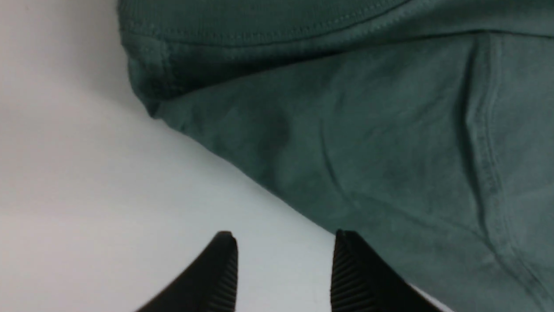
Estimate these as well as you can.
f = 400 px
Need the farther of pixel [179, 251] and pixel [58, 18] from the camera. Pixel [179, 251].
Depth reading at pixel [300, 57]? Roughly is fine. Say it as you would aloud. Thirteen centimetres.
depth of pixel [264, 118]
Roughly is fine. Say it as you would aloud. Fourteen centimetres.
Can you measure pixel [239, 60] to pixel [158, 77]? Roughly is fine. Say it as you would aloud. Three centimetres.
